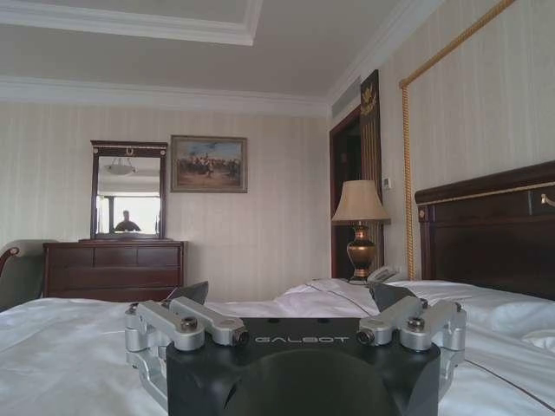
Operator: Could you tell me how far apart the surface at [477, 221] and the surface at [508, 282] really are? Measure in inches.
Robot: 12.4 in
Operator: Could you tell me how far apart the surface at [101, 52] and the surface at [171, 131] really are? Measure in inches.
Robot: 38.1 in
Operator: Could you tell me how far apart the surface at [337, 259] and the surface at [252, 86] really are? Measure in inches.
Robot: 80.8 in
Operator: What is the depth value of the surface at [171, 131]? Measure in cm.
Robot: 359.3 cm
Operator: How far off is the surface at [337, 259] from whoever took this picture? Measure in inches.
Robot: 143.3 in
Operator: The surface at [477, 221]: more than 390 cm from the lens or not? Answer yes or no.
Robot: no
